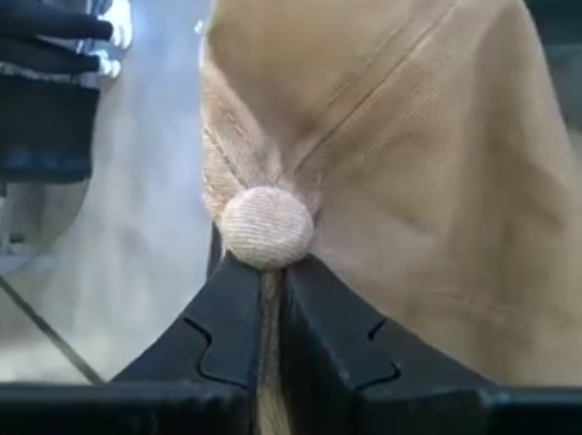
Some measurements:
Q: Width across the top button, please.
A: 0.016 metres, roughly.
